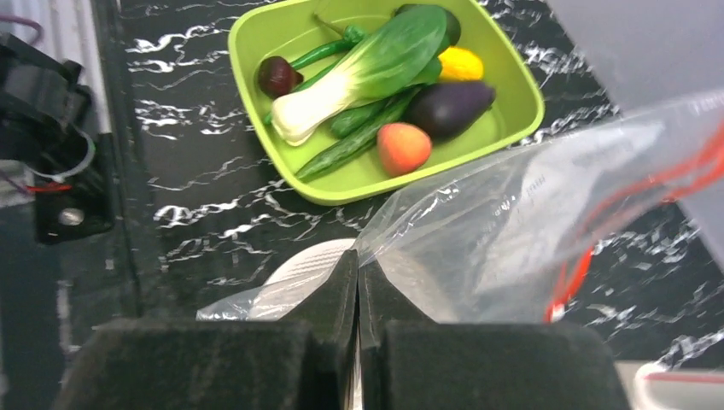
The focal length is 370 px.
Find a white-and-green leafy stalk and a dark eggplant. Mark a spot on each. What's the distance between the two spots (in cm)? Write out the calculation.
White-and-green leafy stalk: at (383, 64), depth ≈ 43.1 cm
Dark eggplant: at (448, 106), depth ≈ 45.3 cm
Gap across the image ≈ 9.1 cm
Depth gap = 45.3 - 43.1 = 2.2 cm
Total distance = √(gap across the image² + depth gap²) = √(9.1² + 2.2²) = 9.4 cm
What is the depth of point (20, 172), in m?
0.406
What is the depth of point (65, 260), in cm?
38.4
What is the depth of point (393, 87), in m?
0.441
